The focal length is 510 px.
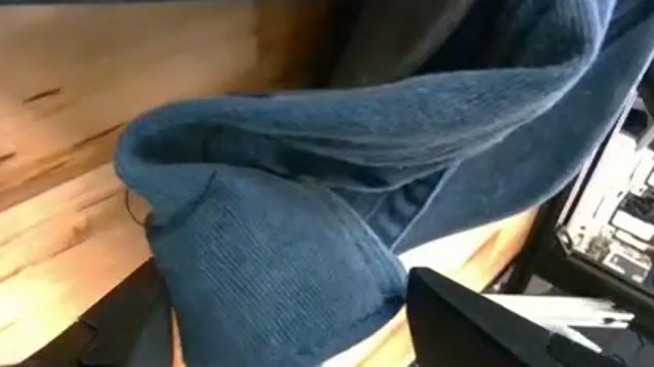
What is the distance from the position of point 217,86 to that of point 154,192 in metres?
0.049

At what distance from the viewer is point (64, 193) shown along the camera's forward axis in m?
0.110

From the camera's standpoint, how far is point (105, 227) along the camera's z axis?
0.124m

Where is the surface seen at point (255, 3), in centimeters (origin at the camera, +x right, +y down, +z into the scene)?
(-1.8, -4.4, 12.7)

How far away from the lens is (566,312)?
0.502 metres

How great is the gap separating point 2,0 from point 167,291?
5.3cm

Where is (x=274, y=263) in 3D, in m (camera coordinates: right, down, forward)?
(-0.009, 0.014, 0.089)

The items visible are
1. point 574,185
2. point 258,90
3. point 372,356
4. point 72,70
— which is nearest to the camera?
point 72,70

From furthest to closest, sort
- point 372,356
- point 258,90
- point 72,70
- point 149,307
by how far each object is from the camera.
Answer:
point 372,356
point 258,90
point 72,70
point 149,307

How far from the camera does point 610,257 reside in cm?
54.6

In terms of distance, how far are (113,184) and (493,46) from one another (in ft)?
0.298

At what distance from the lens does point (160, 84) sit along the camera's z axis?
11.7cm

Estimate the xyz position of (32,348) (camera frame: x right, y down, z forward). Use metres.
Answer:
(-0.076, 0.043, 0.123)

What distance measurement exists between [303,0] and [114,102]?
5.9 cm

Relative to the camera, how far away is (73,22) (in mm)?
95

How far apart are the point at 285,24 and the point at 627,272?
0.507 m

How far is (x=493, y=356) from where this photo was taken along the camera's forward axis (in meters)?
0.073

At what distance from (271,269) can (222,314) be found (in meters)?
0.012

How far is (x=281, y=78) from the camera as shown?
0.148 meters

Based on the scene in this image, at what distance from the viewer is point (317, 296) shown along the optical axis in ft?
0.300

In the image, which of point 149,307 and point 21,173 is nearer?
point 149,307

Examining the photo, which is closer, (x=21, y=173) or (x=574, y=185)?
(x=21, y=173)
